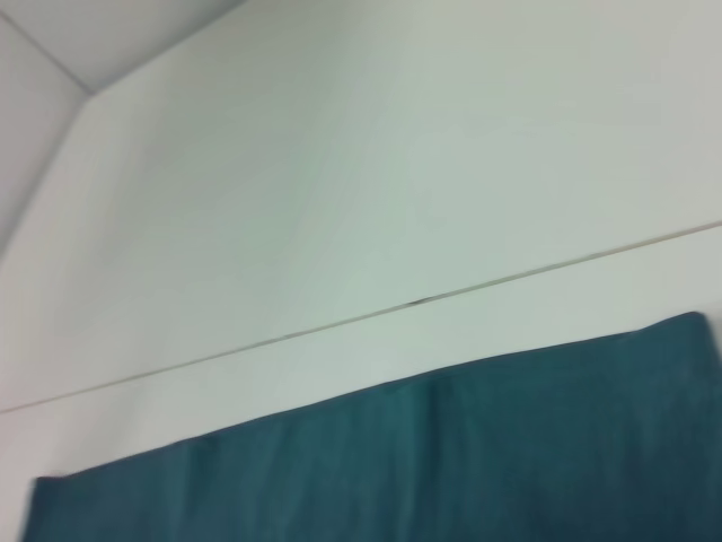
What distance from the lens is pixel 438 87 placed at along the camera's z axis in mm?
570

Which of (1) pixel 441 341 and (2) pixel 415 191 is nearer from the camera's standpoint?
(1) pixel 441 341

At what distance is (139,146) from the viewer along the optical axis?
89.2 cm

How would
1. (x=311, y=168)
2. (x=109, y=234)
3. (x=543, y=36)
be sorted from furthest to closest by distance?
(x=109, y=234) > (x=311, y=168) > (x=543, y=36)

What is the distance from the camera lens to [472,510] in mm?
338

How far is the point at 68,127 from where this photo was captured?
1.09 metres

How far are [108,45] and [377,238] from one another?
75.0 cm

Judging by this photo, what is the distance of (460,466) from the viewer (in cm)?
35.6

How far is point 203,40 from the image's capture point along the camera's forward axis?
0.98 metres

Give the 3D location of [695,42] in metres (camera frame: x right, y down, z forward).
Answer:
(0.205, -0.145, 0.430)

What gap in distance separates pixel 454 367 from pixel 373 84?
33.5 cm

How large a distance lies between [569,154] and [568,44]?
0.11 meters

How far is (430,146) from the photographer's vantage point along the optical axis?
1.739ft

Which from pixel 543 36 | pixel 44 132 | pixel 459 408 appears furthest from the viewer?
pixel 44 132

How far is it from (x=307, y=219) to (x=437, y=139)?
5.00 inches

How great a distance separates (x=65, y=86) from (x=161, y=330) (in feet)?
2.21

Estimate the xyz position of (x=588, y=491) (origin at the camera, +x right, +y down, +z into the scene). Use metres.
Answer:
(0.098, 0.096, 0.305)

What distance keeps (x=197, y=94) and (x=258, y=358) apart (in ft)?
1.62

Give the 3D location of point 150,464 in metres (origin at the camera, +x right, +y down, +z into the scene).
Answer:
(-0.159, 0.140, 0.505)

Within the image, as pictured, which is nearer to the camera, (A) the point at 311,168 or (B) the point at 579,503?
(B) the point at 579,503

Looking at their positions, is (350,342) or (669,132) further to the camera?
(350,342)

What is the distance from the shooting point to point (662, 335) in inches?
13.11

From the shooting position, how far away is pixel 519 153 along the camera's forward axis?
1.530 ft
